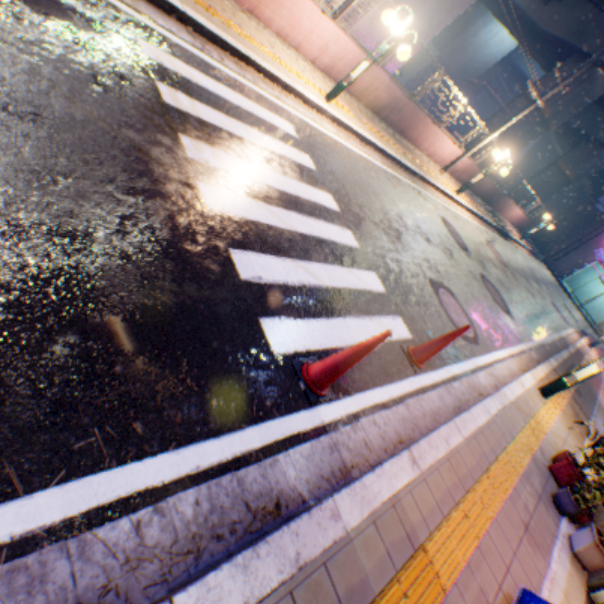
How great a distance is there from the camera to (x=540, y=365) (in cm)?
1146

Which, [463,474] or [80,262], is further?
[463,474]

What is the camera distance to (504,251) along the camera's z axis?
2156cm

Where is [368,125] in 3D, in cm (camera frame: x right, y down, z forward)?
(179, -475, 1232)

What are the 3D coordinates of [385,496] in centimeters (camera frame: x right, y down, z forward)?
(63, 142, 384)

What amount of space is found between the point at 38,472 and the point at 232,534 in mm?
1120

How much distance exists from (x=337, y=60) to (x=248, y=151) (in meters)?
6.79

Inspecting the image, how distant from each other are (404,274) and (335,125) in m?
4.14

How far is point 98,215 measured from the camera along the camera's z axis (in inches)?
131

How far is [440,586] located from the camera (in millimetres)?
3778

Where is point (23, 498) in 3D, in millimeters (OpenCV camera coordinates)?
(-1178, 809, 2164)

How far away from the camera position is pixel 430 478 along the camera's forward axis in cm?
452

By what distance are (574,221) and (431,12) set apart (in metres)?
31.5

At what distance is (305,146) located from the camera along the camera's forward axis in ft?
25.7

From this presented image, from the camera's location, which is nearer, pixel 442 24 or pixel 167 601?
pixel 167 601

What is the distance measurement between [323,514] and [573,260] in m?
41.0

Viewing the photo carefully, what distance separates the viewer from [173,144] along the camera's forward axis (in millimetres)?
4591

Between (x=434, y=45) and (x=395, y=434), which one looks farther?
(x=434, y=45)

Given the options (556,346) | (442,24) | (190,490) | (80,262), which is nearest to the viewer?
(190,490)

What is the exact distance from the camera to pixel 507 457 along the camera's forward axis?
20.8 feet

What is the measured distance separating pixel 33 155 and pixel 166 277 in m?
1.21

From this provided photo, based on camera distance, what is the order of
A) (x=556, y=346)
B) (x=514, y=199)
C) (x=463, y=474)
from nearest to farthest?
(x=463, y=474)
(x=556, y=346)
(x=514, y=199)

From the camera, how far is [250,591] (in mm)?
2537
